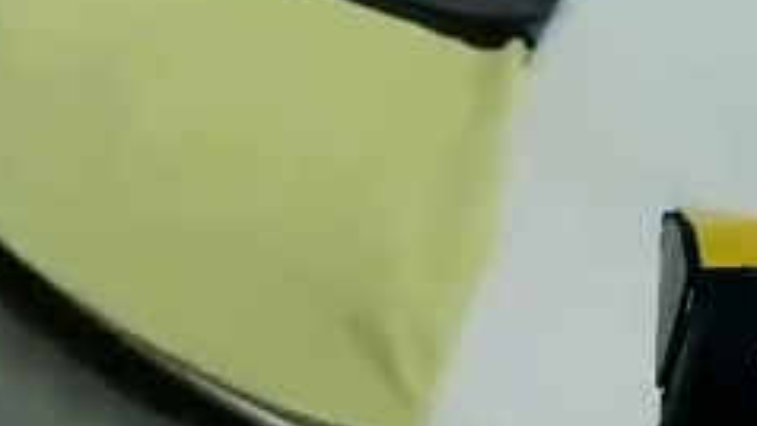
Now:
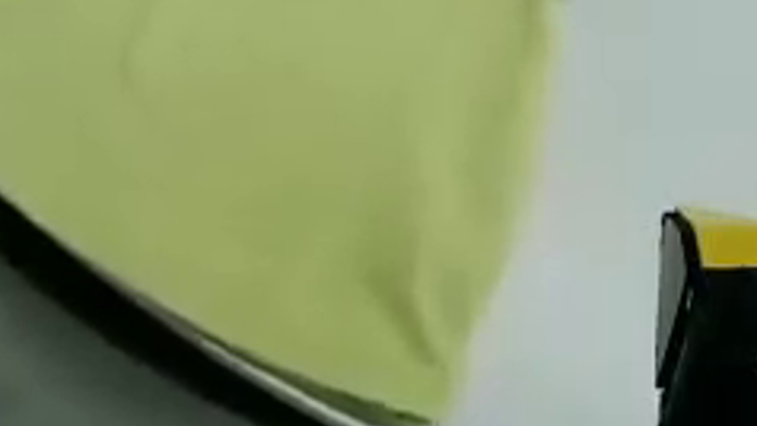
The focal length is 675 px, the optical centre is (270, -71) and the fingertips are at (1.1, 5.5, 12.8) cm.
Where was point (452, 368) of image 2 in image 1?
[426, 400]
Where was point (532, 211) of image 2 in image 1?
[499, 261]
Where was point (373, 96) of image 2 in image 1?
[350, 160]
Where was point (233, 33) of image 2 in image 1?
[221, 102]
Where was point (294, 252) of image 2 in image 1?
[276, 297]
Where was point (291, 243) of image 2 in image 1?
[273, 289]
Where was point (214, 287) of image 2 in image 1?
[200, 324]
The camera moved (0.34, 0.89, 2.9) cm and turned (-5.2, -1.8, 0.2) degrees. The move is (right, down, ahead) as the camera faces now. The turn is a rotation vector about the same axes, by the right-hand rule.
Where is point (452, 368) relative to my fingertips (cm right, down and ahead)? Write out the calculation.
In image 1: (426, 400)
Lens distortion: too large to triangulate
Depth ≈ 19.6 cm
Right of the camera ≈ 6.4 cm
Down from the camera ≈ 15.6 cm
From the fingertips = (right, down, depth) - fingertips = (6.4, 15.6, 19.6) - (1.1, 5.5, 12.8) = (5.3, 10.1, 6.8) cm
Between the fingers? no
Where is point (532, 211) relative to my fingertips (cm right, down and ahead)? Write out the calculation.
In image 1: (499, 261)
Lens distortion: too large to triangulate
Depth ≈ 24.7 cm
Right of the camera ≈ 10.9 cm
Down from the camera ≈ 11.7 cm
From the fingertips = (right, down, depth) - fingertips = (10.9, 11.7, 24.7) - (1.1, 5.5, 12.8) = (9.8, 6.2, 11.9) cm
Between the fingers? no
